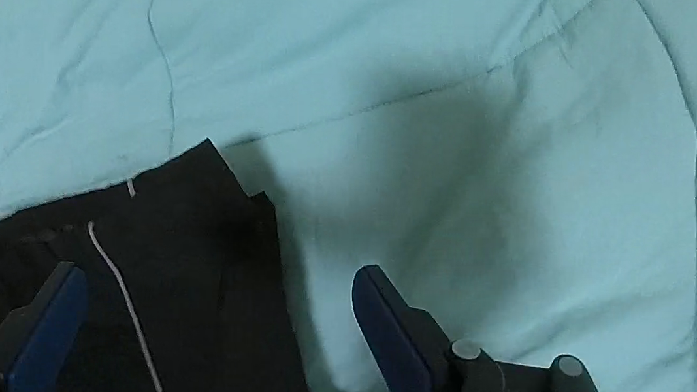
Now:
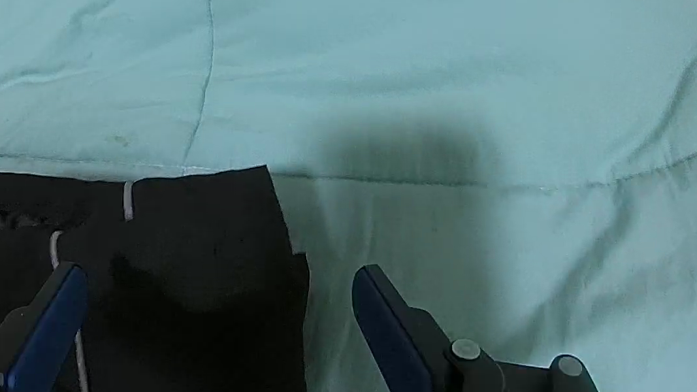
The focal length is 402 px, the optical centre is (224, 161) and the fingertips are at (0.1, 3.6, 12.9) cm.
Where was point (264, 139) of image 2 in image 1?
[225, 123]
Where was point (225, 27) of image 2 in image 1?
[176, 49]
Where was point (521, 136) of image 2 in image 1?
[417, 52]
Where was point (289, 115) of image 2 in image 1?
[239, 99]
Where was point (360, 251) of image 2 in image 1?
[307, 183]
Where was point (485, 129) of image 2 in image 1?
[391, 55]
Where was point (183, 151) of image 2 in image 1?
[167, 151]
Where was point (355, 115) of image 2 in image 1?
[289, 80]
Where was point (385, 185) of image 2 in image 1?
[319, 126]
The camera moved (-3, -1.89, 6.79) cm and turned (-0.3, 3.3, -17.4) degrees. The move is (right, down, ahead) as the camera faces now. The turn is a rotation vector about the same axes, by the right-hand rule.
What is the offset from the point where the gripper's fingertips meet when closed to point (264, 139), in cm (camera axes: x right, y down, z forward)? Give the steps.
In image 1: (225, 123)
Lens distortion: small
Corrected for the turn = (225, 123) rotated by (0.3, -3.3, 17.4) degrees = (214, 119)
Disparity in x = 214 - 264 = -50 px
Pixels from centre = 214 - 224 = -10 px
Depth = (focal length * move right - pixels from centre * move ahead) / disparity = (402 * (-3) - (-10) * 6.79) / (-50) = (-1206 - (-67.9)) / (-50) = -1138.1 / (-50) = 22.8 cm
Right of the camera = (x - centre x) * depth / focal length = (264 - 224) * 22.8 / 402 = 2.3 cm
Down from the camera = (y - centre y) * depth / focal length = (139 - 161) * 22.8 / 402 = -1.2 cm
Offset = (right, down, depth) - fingertips = (2.3, -1.2, 22.8) - (0.1, 3.6, 12.9) = (2.2, -4.8, 9.9) cm
If I closed now, would that point be between the fingertips? no
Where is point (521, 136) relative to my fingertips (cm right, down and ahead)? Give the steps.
In image 1: (417, 52)
Lens distortion: too large to triangulate
Depth ~ 16.7 cm
Right of the camera ~ 15.4 cm
Down from the camera ~ -1.3 cm
Offset = (right, down, depth) - fingertips = (15.4, -1.3, 16.7) - (0.1, 3.6, 12.9) = (15.3, -4.9, 3.8) cm
If I closed now, would that point be between the fingertips? no
